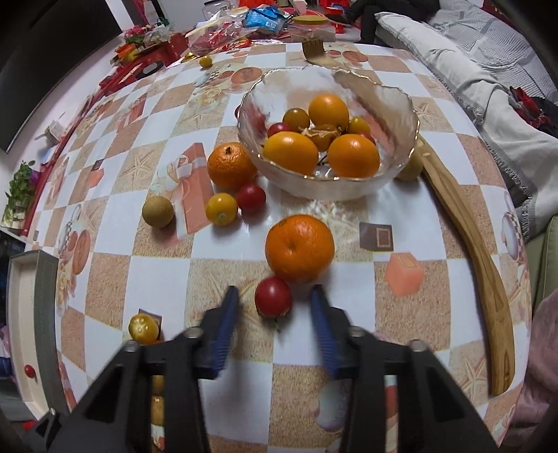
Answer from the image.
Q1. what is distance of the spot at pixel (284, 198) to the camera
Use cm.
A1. Around 15.3 centimeters.

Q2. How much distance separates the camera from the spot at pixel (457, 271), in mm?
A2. I'd estimate 115 millimeters.

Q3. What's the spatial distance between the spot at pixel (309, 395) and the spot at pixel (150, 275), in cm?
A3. Just about 14.3 centimeters.

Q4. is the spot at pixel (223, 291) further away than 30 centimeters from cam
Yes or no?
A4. no

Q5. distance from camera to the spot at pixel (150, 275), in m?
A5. Estimated at 0.147 meters.

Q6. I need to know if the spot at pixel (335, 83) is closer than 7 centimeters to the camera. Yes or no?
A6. no

